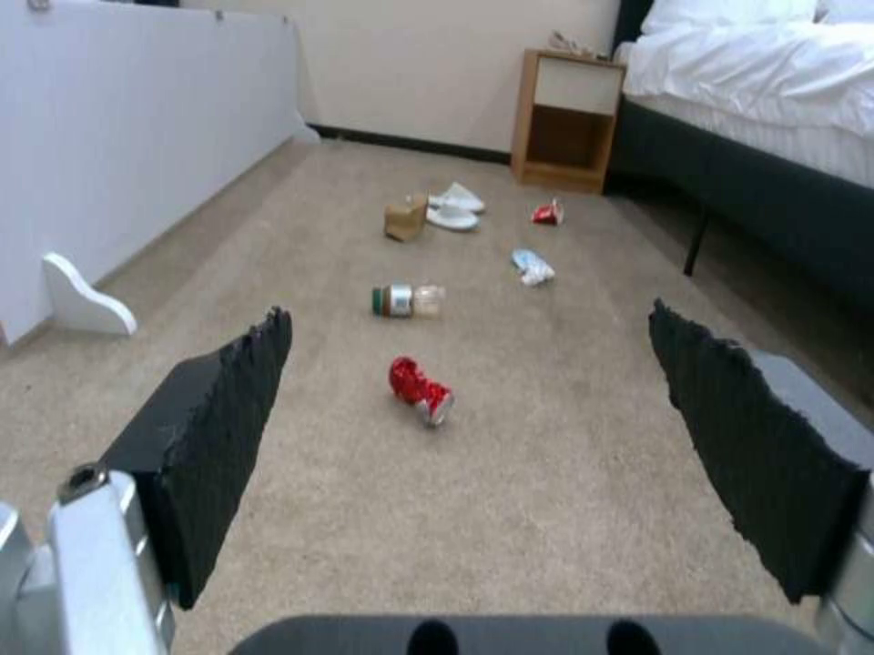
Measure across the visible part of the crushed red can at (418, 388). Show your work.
Real size ≈ 12.0 cm
Edge pixels: (392, 363), (446, 415)
Size in pixels = √((446 - 392)² + (415 - 363)²) = 75 px
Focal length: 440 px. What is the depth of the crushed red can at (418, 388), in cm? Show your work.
Depth = focal length · real size / size in pixels = 440 · 12.0 / 75 = 70.4 cm
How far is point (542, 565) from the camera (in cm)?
56.9
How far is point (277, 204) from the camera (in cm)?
148.6
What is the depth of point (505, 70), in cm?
219.3
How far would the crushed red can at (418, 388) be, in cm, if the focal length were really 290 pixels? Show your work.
Depth = focal length · real size / size in pixels = 290 · 12.0 / 75 = 46.4 cm
